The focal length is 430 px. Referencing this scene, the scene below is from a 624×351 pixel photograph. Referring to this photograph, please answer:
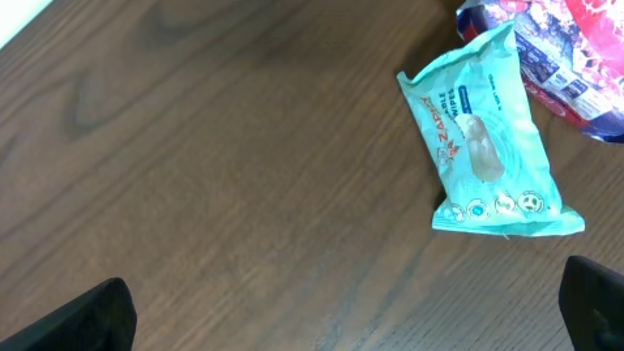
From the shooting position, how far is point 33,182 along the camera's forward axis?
0.331m

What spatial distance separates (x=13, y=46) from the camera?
34.3 centimetres

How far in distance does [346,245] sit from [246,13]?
7.32 inches

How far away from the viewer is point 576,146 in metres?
0.267

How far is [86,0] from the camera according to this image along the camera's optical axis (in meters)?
0.336

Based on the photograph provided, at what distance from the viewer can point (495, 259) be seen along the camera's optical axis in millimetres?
272

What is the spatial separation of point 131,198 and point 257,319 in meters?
0.126

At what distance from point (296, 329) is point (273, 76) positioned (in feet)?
0.579

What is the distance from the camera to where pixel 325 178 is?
29.4 cm

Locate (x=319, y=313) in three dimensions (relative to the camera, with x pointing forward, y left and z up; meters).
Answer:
(0.288, -0.005, -0.092)

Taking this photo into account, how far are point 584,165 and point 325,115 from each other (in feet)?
0.572

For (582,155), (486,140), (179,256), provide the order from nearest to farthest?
1. (486,140)
2. (582,155)
3. (179,256)

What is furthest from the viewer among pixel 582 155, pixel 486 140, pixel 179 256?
pixel 179 256

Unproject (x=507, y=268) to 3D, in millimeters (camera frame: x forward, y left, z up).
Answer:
(270, -126, -60)

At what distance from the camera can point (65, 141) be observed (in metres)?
0.329

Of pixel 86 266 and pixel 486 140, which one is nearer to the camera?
pixel 486 140

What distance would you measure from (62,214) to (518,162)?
31.7 centimetres

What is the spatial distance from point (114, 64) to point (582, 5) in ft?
1.047

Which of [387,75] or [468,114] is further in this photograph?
[387,75]

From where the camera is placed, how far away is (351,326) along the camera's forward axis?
0.931 feet

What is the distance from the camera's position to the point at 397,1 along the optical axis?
0.295 meters

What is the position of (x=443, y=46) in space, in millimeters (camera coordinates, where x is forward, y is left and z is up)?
(287, -92, 91)

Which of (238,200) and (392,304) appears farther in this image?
(238,200)
